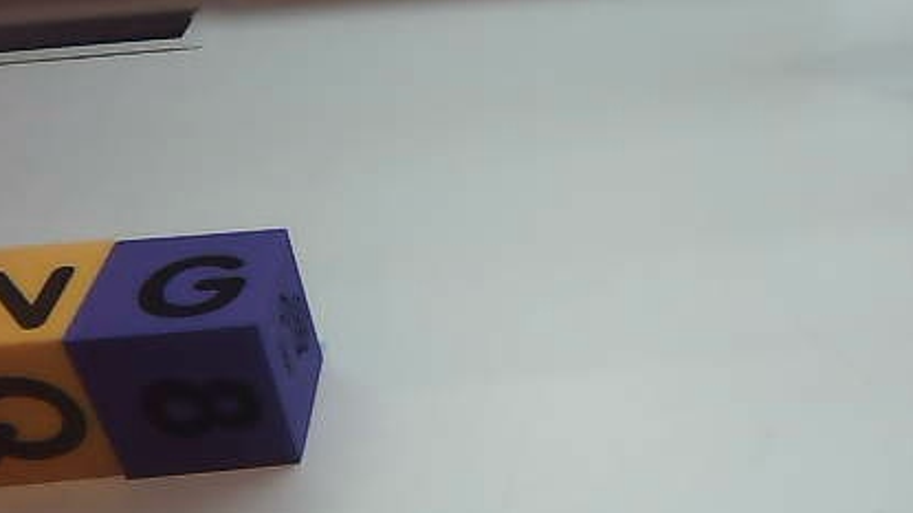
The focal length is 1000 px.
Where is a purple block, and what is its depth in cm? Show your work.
Position in the image: (190, 340)
Edges: (75, 364), (316, 341)
Apparent span = sqrt((316 - 75)^2 + (364 - 341)^2) = 242 px
Actual span ≈ 7.0 cm
Depth = focal length * actual span / apparent span = 1000 * 7.0 / 242 = 28.9 cm
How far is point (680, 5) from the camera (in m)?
0.588
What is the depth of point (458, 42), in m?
0.554
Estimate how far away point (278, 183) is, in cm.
43.4
